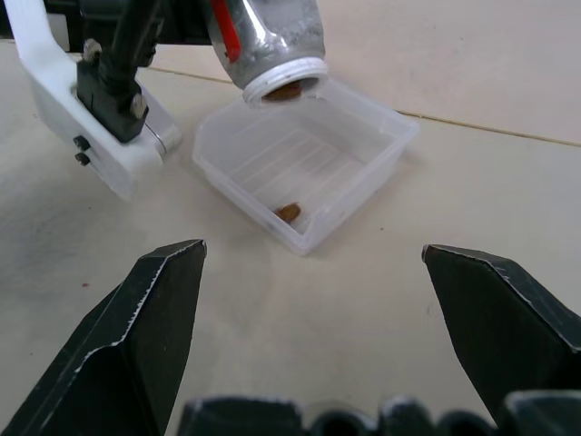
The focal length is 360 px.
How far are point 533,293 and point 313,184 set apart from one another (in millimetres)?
181

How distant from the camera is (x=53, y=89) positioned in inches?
4.82

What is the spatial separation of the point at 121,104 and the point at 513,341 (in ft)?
0.42

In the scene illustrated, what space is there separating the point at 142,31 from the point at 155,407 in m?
0.10

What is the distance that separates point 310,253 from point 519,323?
149 millimetres

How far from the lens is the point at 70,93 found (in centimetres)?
12.5

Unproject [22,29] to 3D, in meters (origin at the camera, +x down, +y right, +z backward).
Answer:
(-0.063, -0.089, -0.119)

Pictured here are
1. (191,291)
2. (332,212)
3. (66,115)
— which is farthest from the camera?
(332,212)

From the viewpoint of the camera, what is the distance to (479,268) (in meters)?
0.08

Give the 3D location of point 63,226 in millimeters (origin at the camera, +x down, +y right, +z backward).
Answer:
(7, -141, -224)

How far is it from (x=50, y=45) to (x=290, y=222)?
0.463ft

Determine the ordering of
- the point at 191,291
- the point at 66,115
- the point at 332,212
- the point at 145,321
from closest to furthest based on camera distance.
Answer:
1. the point at 145,321
2. the point at 191,291
3. the point at 66,115
4. the point at 332,212

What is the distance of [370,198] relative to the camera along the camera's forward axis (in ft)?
0.79

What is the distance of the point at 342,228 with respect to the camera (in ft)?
0.73

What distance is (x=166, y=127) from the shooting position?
0.14m

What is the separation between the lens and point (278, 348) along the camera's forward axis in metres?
0.18

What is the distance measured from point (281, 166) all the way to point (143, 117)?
0.14 meters

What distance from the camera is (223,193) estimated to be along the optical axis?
238mm

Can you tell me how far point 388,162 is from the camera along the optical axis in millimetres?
230

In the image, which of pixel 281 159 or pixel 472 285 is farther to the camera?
pixel 281 159

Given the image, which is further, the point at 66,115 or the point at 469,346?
the point at 66,115

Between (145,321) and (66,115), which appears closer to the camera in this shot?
(145,321)

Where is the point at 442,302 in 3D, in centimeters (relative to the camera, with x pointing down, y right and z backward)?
(2.3, 4.1, -9.3)
